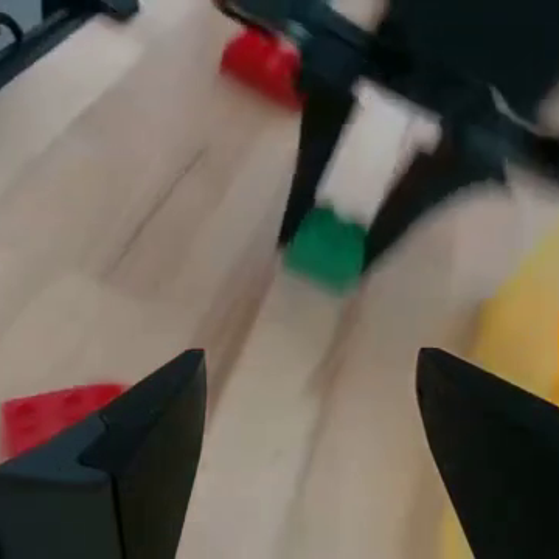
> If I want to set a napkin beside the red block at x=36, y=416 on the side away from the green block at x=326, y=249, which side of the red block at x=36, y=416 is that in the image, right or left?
left
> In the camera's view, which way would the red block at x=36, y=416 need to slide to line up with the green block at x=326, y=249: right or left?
right
